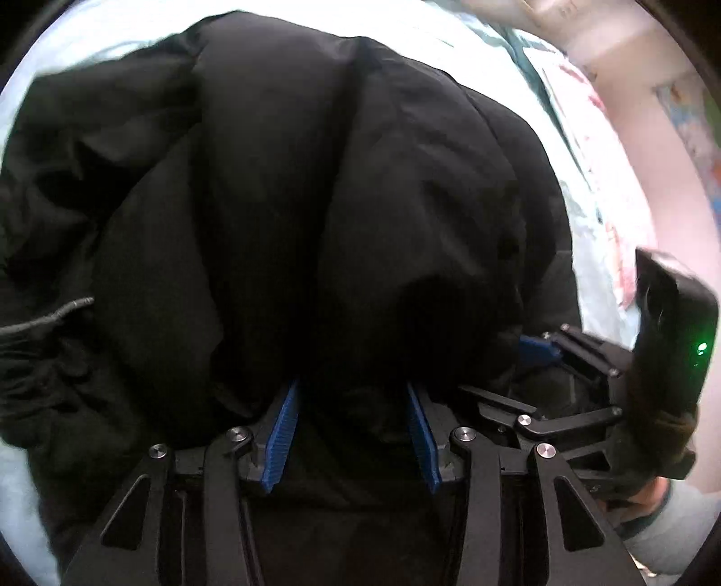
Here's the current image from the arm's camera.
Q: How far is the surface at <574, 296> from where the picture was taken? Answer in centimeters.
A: 16.9 cm
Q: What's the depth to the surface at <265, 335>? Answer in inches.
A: 3.9 in
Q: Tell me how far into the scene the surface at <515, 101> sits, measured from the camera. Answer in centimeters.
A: 43.8 cm
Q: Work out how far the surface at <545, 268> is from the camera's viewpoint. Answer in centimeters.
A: 17.7 cm
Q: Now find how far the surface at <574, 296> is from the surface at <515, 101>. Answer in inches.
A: 23.0 in
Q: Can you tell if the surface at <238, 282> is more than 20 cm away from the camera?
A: No
